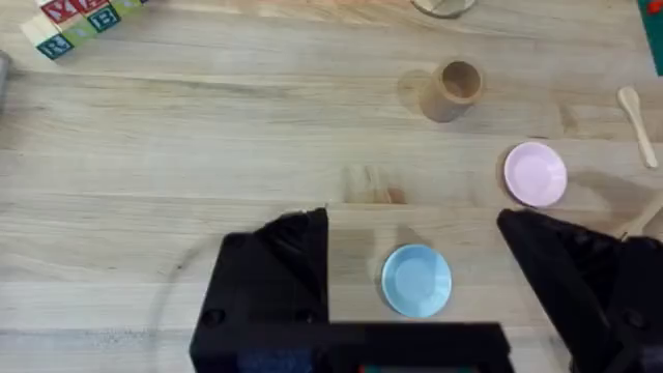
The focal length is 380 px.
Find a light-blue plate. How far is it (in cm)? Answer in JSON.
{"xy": [416, 280], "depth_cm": 42.3}
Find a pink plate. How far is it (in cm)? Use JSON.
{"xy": [535, 173], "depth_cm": 46.1}
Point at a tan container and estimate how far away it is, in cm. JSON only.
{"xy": [454, 90], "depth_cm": 44.4}
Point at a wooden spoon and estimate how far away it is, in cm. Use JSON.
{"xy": [637, 123], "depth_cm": 48.9}
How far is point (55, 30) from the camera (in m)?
0.404
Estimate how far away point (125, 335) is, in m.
0.386
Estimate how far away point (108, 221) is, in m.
0.404
